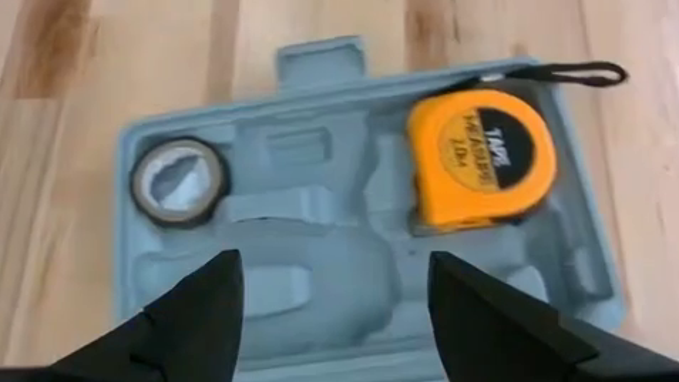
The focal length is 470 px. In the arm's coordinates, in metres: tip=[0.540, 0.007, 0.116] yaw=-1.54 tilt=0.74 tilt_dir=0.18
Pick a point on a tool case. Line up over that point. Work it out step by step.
Tool case: at (340, 377)
Where the gripper would land: (360, 325)
Offset right in the image ≈ -0.008 m
Offset up in the image ≈ -0.021 m
Image right, in the arm's axes = (cos(yaw), sin(yaw)) = (cos(-1.54), sin(-1.54)) = (0.031, -1.000)
Image up, in the arm's axes = (-sin(yaw), cos(yaw)) = (1.000, 0.031)
Move = offset right × image right + offset up × image up = -0.008 × (0.031, -1.000) + (-0.021) × (1.000, 0.031) = (-0.021, 0.007) m
Target = tip + move = (0.540, 0.007) + (-0.021, 0.007) = (0.519, 0.014) m
Distance to move = √((-0.021)² + 0.007²) = 0.022 m
Lined up before the move (within 0.02 m)? 0.022 ≥ 0.02, so no
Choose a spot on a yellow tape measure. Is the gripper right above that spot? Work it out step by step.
Yellow tape measure: at (480, 136)
Where the gripper would land: (360, 325)
Offset right in the image ≈ 0.054 m
Offset up in the image ≈ 0.075 m
Image right, in the arm's axes = (cos(yaw), sin(yaw)) = (cos(-1.54), sin(-1.54)) = (0.031, -1.000)
Image up, in the arm's axes = (-sin(yaw), cos(yaw)) = (1.000, 0.031)
Move = offset right × image right + offset up × image up = 0.054 × (0.031, -1.000) + 0.075 × (1.000, 0.031) = (0.077, -0.052) m
Target = tip + move = (0.540, 0.007) + (0.077, -0.052) = (0.617, -0.045) m
Distance to move = √(0.077² + (-0.052)²) = 0.093 m
Lined up (within 0.02 m)? 0.093 ≥ 0.02, so no
